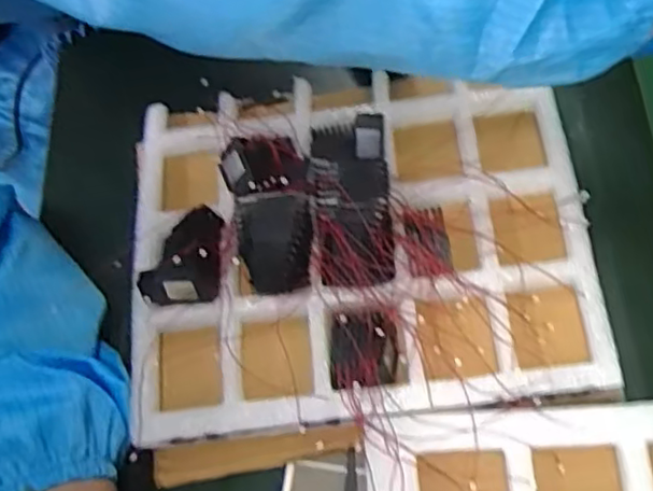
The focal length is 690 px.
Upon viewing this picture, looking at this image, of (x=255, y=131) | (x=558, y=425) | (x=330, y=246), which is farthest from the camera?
(x=255, y=131)

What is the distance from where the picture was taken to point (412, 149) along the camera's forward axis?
1.554 ft

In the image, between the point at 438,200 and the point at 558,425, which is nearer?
the point at 558,425

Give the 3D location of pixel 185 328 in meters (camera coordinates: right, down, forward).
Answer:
(-0.079, 0.047, 0.389)

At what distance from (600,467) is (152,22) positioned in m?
0.306

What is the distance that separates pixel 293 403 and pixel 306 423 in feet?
0.040

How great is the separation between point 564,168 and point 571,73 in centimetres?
8.9

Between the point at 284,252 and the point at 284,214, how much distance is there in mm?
20

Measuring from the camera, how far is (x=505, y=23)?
287 millimetres

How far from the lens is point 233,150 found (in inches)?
15.87

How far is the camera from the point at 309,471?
36.6 cm

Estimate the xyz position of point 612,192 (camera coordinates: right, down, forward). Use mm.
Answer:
(179, -33, 425)

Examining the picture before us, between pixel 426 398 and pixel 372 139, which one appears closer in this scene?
pixel 426 398

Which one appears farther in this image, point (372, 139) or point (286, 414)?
point (372, 139)

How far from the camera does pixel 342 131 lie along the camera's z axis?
0.420 m

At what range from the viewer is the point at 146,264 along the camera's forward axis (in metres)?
0.377

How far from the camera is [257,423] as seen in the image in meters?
0.352

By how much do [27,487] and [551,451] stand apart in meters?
0.253

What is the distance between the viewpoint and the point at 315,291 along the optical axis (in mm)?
369

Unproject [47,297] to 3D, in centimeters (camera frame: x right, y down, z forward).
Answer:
(-14.7, 2.8, 36.7)

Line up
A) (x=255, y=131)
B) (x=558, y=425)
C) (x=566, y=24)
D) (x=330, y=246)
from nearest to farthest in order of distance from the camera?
(x=566, y=24) → (x=558, y=425) → (x=330, y=246) → (x=255, y=131)

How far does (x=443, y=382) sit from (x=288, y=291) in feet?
0.312

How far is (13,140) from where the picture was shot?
24.48 inches
